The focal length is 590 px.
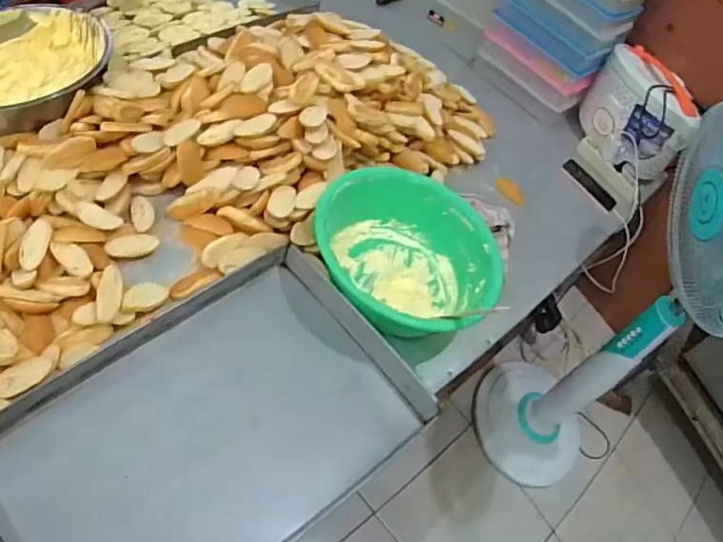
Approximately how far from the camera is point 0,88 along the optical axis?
0.893 metres

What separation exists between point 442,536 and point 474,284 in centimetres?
77.8

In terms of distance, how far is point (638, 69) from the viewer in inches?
54.12

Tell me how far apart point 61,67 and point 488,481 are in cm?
144.2

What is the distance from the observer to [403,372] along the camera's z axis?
901 mm

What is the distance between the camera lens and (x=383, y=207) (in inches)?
39.18

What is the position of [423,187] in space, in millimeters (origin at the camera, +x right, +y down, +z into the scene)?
(113, -146, 1027)

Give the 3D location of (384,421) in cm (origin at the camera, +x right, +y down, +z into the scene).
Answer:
(3.9, 22.2, 86.5)

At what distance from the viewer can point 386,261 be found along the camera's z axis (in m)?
1.023

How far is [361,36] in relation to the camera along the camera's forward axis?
118.6 cm

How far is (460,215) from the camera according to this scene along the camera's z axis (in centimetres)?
102.6

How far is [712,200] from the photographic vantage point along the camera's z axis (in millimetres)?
885

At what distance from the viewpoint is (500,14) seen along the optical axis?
1408 millimetres

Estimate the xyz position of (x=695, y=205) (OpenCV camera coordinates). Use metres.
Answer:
(0.613, -0.142, 0.933)
